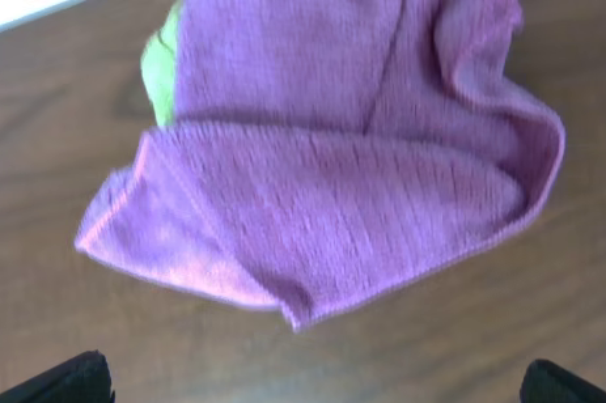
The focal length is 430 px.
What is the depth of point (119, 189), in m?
0.21
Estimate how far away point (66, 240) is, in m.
0.28
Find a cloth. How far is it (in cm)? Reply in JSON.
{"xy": [352, 161], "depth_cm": 18.2}
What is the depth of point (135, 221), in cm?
20.2
